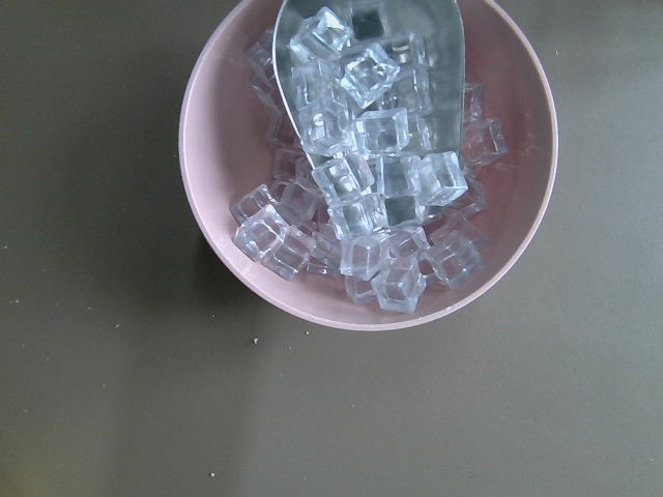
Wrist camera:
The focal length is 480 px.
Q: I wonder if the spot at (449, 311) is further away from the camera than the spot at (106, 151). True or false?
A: False.
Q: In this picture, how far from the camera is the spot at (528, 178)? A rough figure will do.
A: The depth is 273 millimeters.
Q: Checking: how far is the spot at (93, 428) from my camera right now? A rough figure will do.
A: It's roughly 339 millimeters from the lens.
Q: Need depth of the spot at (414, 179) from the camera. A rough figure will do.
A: Approximately 255 millimeters.
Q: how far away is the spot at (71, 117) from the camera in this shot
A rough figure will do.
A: That's 344 millimeters.
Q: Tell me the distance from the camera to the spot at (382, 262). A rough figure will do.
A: 267 millimeters, roughly.
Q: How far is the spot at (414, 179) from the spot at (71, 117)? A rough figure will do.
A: They're about 255 millimeters apart.
